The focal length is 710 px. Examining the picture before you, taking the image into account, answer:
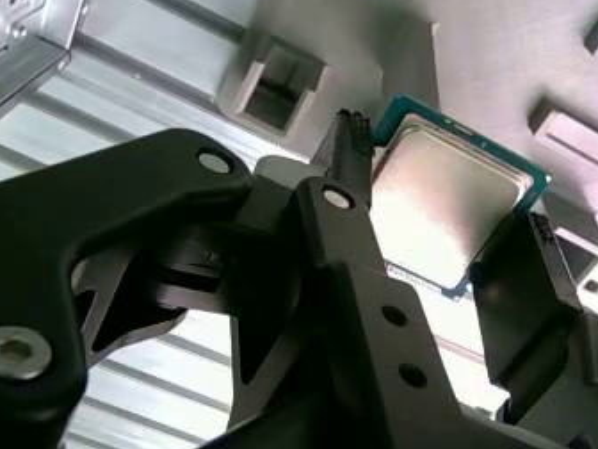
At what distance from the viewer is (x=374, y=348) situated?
8.2 cm

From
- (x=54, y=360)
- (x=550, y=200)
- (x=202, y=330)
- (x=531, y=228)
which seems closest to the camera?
(x=54, y=360)

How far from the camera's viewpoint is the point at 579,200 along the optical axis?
367 millimetres

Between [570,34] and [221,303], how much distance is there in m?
0.269

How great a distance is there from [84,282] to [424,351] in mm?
43

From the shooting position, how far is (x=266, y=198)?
11.9 centimetres

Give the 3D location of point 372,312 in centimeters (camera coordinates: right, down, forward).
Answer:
(0.9, 1.1, 8.8)

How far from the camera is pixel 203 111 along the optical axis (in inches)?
14.70

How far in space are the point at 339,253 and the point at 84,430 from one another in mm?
458

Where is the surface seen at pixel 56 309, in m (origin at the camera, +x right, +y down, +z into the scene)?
(-0.025, 0.009, 0.076)

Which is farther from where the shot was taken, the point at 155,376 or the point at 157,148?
the point at 155,376

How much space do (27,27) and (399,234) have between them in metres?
0.244

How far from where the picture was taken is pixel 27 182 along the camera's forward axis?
92 millimetres

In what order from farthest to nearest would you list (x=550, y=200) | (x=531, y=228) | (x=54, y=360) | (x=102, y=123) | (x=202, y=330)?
(x=202, y=330) > (x=102, y=123) > (x=550, y=200) > (x=531, y=228) > (x=54, y=360)

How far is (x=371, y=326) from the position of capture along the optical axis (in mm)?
85

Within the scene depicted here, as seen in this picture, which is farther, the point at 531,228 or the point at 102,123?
the point at 102,123

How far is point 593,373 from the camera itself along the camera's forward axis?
0.340ft

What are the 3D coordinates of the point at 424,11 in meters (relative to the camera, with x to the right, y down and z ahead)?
(0.059, -0.099, 0.327)

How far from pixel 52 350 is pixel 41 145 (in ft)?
1.137

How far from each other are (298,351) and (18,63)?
27.0cm

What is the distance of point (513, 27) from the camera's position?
1.065 ft

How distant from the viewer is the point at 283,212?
0.117m

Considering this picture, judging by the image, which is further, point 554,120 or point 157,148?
point 554,120
